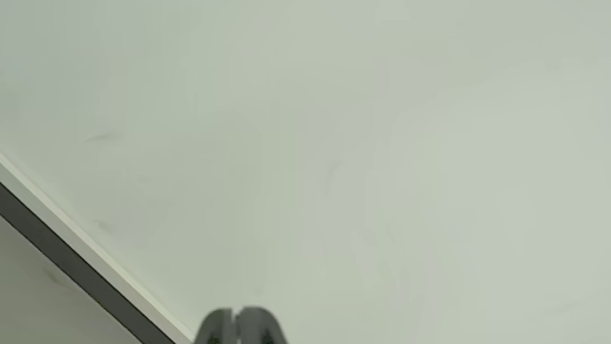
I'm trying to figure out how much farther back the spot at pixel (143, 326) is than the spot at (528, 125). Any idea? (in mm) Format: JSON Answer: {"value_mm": 110}
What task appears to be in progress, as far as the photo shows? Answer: Possibly wiping or inspecting a surface; unclear
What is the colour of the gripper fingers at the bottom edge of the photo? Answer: The gripper fingers are grey.
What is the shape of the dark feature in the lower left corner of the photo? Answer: A straight diagonal strip
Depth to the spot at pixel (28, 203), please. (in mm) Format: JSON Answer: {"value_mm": 697}
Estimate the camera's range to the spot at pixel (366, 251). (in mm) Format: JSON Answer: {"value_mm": 717}
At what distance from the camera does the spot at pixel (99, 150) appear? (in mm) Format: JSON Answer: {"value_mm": 680}
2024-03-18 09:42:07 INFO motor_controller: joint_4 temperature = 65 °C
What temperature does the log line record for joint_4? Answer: The log line records a temperature of 65 °C for joint_4.
